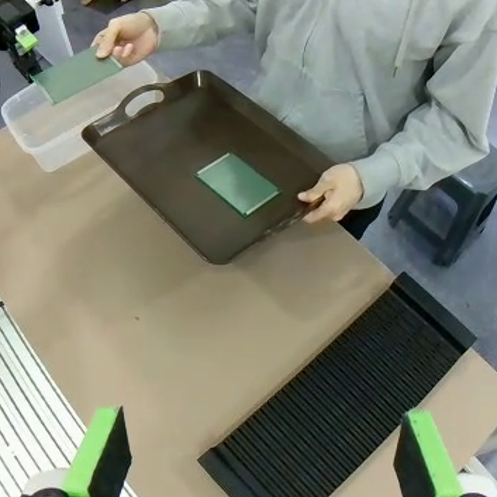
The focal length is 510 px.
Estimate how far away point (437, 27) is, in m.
0.644
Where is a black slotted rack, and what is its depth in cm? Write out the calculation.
Position in the image: (338, 401)
Endpoints: (304, 366), (378, 445)
Apparent size = √((378 - 304)² + (445 - 366)²) = 108 px
Physical size ≈ 17.8 cm
Distance = focal length · physical size / apparent size = 510 · 17.8 / 108 = 84.1 cm
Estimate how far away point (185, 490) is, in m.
0.746
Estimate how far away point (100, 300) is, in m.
0.890
